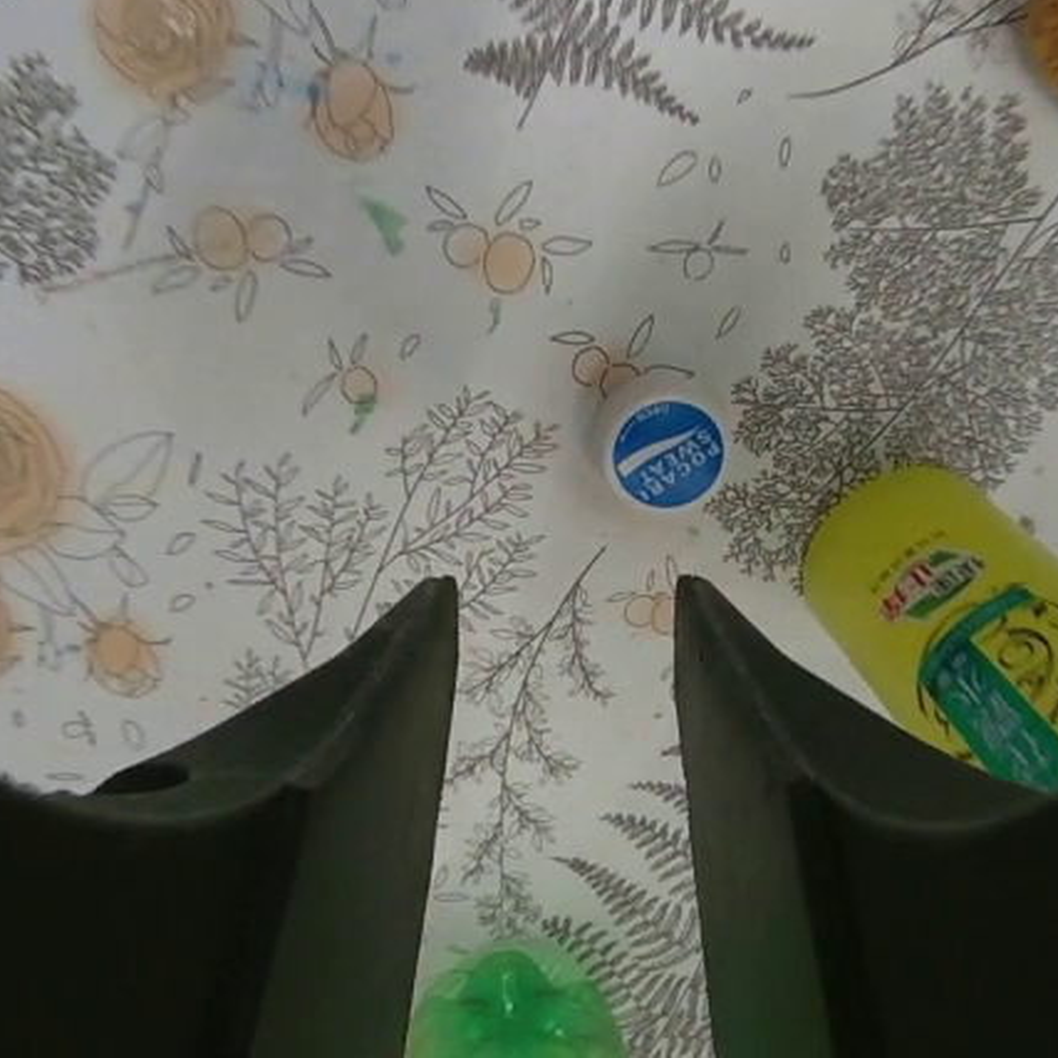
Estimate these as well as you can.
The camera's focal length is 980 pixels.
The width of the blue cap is 2.5 centimeters.
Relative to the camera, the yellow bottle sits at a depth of 16.2 centimeters.
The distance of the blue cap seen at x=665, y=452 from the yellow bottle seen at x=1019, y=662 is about 8.3 centimeters.
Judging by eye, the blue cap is 21.2 centimeters from the camera.
